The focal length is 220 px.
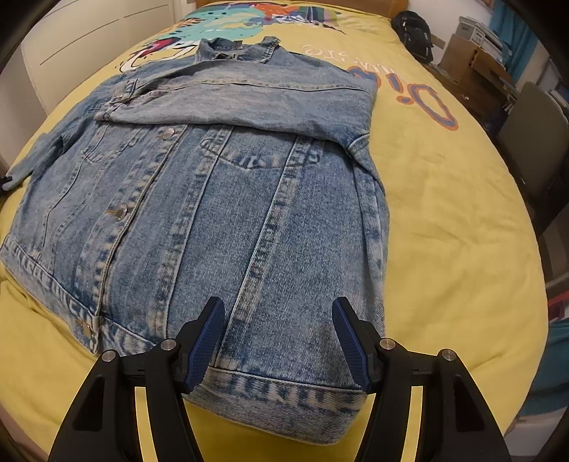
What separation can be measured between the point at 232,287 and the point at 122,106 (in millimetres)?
329

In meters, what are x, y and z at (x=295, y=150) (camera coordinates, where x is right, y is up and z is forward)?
(0.014, 0.088, 0.198)

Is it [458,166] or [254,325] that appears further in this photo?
[458,166]

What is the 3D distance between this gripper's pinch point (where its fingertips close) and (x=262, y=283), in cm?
2.4

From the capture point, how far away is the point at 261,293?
0.145 m

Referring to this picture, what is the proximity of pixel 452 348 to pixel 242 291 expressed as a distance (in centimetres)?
19.4

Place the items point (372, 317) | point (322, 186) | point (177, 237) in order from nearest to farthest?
point (372, 317) < point (177, 237) < point (322, 186)

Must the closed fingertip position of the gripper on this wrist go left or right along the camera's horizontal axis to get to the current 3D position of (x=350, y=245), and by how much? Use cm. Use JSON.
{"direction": "right", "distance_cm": 5.3}

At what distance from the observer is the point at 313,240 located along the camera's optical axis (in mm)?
163

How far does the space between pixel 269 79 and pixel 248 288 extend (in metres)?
0.294

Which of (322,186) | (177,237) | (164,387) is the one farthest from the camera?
(322,186)

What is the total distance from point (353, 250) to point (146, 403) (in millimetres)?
211

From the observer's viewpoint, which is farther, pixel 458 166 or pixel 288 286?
pixel 458 166

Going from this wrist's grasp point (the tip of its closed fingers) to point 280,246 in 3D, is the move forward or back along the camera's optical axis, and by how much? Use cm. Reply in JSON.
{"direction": "forward", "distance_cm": 2.9}

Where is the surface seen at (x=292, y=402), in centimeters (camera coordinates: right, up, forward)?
(0.8, -10.2, 11.1)

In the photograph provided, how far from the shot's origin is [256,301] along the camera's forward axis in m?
0.143

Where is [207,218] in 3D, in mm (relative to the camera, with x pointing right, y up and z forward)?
(-56, 18, 163)

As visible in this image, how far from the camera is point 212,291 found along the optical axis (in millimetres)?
142

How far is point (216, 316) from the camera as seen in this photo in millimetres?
101

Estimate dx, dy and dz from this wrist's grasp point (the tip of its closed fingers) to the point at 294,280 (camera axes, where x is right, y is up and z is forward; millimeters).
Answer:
(9, 10, 21)

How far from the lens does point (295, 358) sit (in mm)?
129

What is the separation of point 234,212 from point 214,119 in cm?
12.6

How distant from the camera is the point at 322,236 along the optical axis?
0.541 feet

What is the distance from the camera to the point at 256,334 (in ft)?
0.444

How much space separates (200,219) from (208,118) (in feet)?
0.436

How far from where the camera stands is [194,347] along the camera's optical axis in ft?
0.238

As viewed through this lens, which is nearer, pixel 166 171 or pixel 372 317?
pixel 372 317
